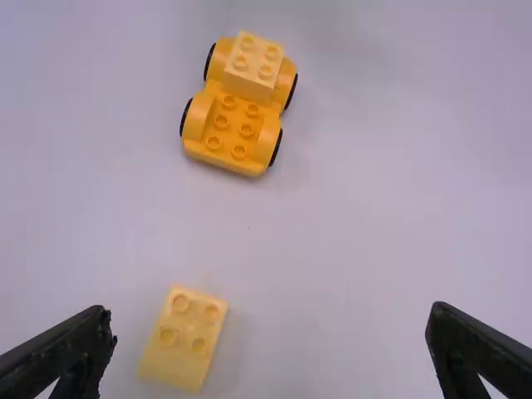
range to the yellow car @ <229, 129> from gripper tips	0.135 m
remaining gripper advance to the paler yellow block @ <181, 344>	0.040 m
sideways offset of the paler yellow block @ <181, 344> from fingertips	left by 0.042 m
vertical gripper jog to the paler yellow block @ <181, 344> in wrist frame	down by 0.056 m
